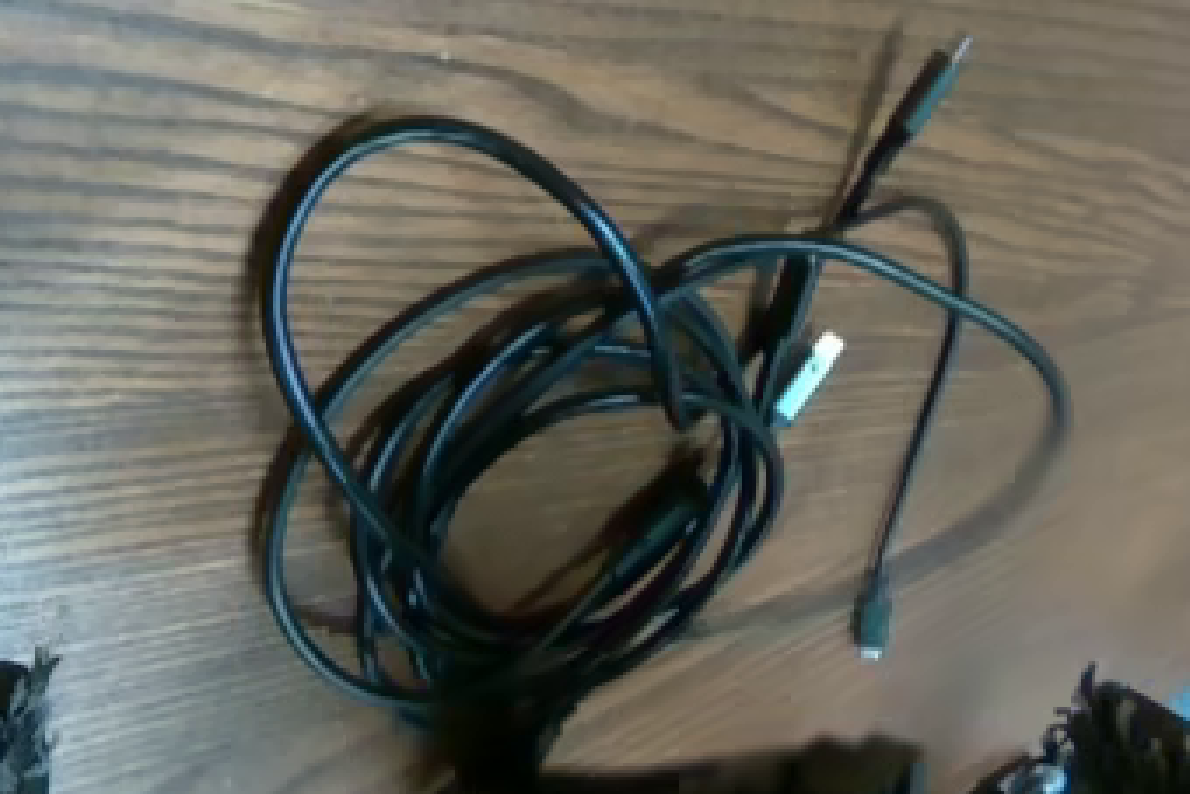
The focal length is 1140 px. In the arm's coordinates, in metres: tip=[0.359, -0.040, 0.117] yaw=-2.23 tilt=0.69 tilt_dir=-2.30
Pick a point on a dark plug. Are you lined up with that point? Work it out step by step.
Dark plug: at (932, 68)
Going straight down, the gripper lands at: (51, 238)
Error right in the image ≈ 0.245 m
Error up in the image ≈ -0.014 m (measured parallel to the ground, though from here the point appears above the landing spot)
Image right, in the arm's axes = (cos(yaw), sin(yaw)) = (cos(-2.23), sin(-2.23)) = (-0.612, -0.790)
Image up, in the arm's axes = (-sin(yaw), cos(yaw)) = (0.790, -0.612)
Move = error right × image right + error up × image up = 0.245 × (-0.612, -0.790) + (-0.014) × (0.790, -0.612) = (-0.161, -0.185) m
New position = tip + move = (0.359, -0.040) + (-0.161, -0.185) = (0.198, -0.225) m
Length of the move = √((-0.161)² + (-0.185)²) = 0.245 m
Lined up (within 0.02 m)? 0.245 ≥ 0.02, so no
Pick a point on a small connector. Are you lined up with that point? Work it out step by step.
Small connector: at (876, 627)
Going straight down, the gripper lands at: (51, 238)
Error right in the image ≈ 0.276 m
Error up in the image ≈ -0.250 m
Image right, in the arm's axes = (cos(yaw), sin(yaw)) = (cos(-2.23), sin(-2.23)) = (-0.612, -0.790)
Image up, in the arm's axes = (-sin(yaw), cos(yaw)) = (0.790, -0.612)
Move = error right × image right + error up × image up = 0.276 × (-0.612, -0.790) + (-0.250) × (0.790, -0.612) = (-0.366, -0.065) m
New position = tip + move = (0.359, -0.040) + (-0.366, -0.065) = (-0.007, -0.105) m
Length of the move = √((-0.366)² + (-0.065)²) = 0.372 m
Lined up (within 0.02 m)? 0.372 ≥ 0.02, so no
